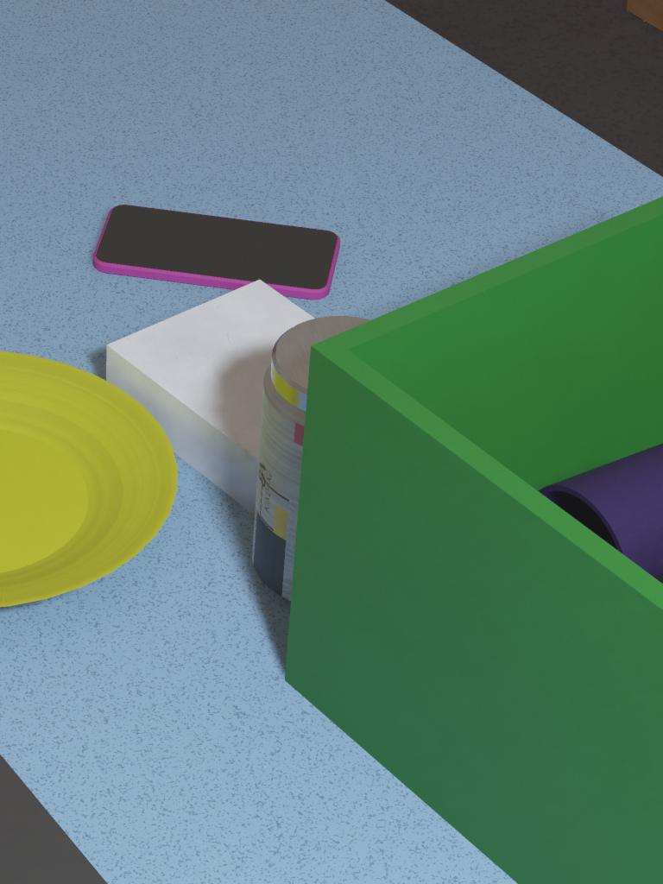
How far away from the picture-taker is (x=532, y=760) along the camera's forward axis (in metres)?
1.293

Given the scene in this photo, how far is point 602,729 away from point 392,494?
0.516 feet

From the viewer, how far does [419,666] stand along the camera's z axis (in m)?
1.340

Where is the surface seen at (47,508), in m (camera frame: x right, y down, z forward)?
(-0.162, 0.038, 1.543)

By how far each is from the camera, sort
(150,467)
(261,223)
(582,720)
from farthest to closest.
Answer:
1. (261,223)
2. (150,467)
3. (582,720)

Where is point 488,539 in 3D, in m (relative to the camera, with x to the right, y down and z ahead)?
(0.073, 0.045, 1.257)

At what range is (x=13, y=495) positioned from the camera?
5.090 ft

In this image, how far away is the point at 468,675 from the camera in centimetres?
130.9

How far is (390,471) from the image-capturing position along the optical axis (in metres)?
1.300

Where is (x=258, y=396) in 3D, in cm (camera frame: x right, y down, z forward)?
(-4.3, -2.7, 158.0)

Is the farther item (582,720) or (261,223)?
(261,223)

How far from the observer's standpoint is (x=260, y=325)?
5.376 ft

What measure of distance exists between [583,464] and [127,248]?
394 millimetres

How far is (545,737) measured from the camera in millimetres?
1277

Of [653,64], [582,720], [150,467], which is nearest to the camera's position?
[582,720]

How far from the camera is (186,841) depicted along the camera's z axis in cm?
134.8

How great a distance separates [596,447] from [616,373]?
4.9 centimetres

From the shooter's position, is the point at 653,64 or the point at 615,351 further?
the point at 653,64

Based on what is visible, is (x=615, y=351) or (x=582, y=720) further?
(x=615, y=351)

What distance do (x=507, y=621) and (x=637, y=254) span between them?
0.263 m

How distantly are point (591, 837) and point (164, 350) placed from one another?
46.9 cm

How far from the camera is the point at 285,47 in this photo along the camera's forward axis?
6.563 feet

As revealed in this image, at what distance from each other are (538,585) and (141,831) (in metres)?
0.256
